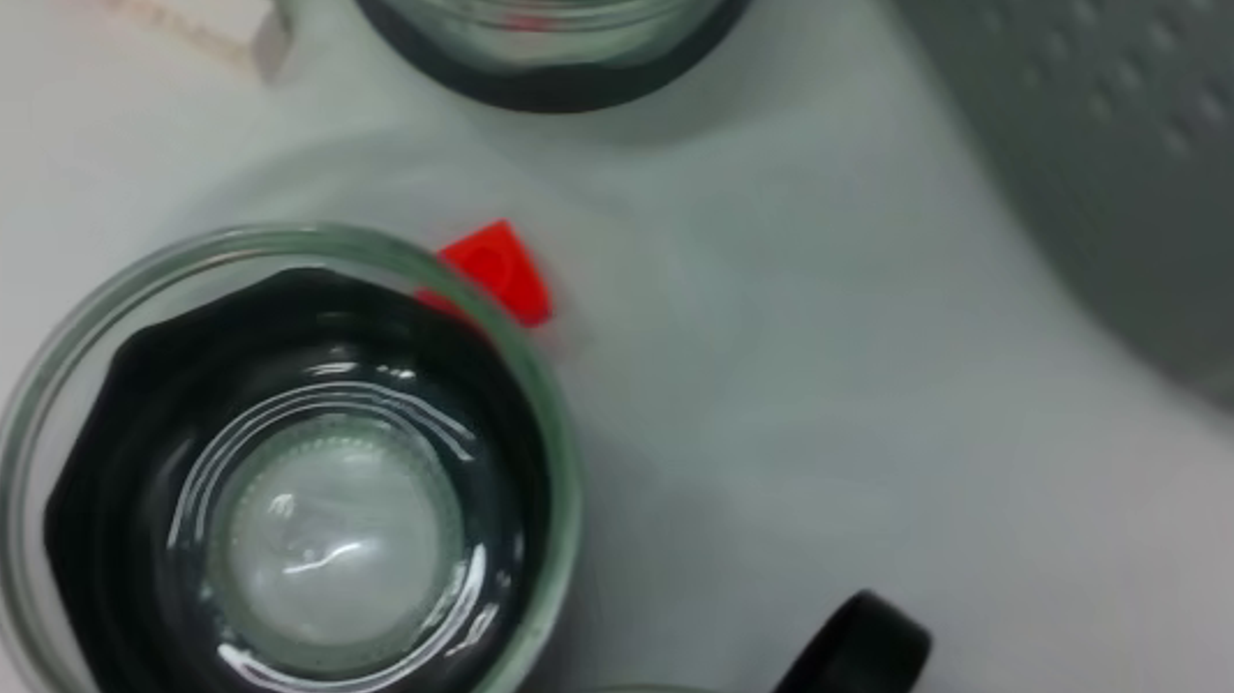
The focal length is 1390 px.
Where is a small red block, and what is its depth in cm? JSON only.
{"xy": [491, 255], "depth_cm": 22.6}
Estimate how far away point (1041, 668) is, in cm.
21.4
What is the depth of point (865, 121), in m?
0.24
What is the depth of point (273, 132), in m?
0.24
